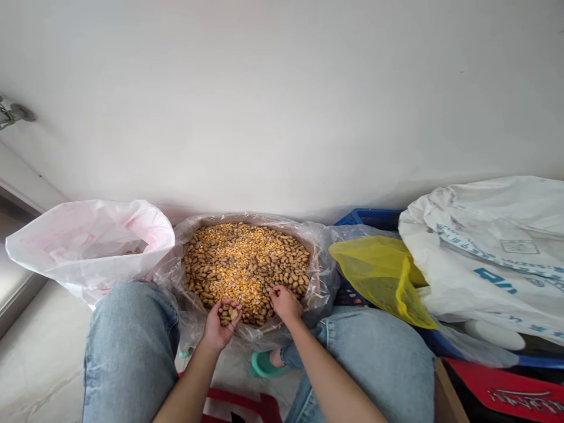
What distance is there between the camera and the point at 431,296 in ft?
1.721

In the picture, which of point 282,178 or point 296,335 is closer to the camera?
point 296,335

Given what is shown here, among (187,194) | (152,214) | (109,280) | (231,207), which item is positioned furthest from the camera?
(231,207)

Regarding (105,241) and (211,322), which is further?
(105,241)

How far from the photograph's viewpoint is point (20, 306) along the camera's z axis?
387 millimetres

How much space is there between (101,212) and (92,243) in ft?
0.982

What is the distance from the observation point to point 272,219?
74.6 cm

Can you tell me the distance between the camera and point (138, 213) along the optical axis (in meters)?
0.524

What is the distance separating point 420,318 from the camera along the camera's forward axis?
49.0cm

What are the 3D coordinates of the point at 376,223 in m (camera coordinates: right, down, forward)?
(0.300, 0.055, 0.813)

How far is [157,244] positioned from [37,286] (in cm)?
60.6

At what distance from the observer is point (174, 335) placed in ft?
1.066

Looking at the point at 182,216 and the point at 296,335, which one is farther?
the point at 182,216

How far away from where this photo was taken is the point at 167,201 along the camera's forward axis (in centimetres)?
59.1

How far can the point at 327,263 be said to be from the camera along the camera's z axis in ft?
2.135

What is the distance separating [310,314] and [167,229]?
495 millimetres

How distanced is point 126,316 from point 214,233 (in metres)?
0.455

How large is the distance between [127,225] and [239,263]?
1.501 feet

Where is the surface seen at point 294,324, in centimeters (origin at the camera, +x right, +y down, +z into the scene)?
(1.9, 32.0, 43.3)

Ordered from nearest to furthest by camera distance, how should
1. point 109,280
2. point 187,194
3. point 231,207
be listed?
point 109,280 < point 187,194 < point 231,207

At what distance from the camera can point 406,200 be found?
0.741m

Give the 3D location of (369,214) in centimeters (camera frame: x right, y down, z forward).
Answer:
(26.3, 1.1, 75.7)

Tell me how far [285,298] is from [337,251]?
0.764ft
